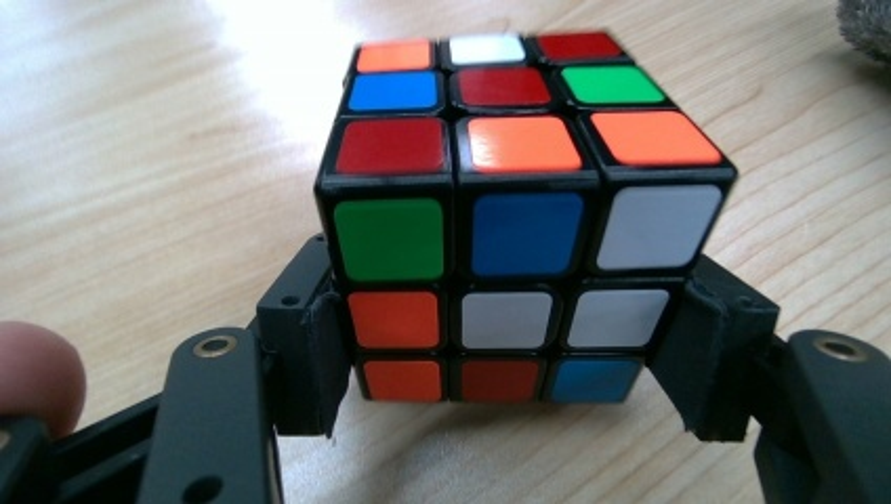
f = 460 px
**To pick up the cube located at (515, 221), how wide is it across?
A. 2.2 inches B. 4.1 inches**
A. 2.2 inches

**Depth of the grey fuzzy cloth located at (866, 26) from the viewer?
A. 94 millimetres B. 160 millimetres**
B. 160 millimetres

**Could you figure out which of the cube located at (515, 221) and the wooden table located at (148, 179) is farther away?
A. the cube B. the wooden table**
B. the wooden table

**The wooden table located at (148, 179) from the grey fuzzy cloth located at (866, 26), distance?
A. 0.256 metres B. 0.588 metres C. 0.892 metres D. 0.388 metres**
A. 0.256 metres

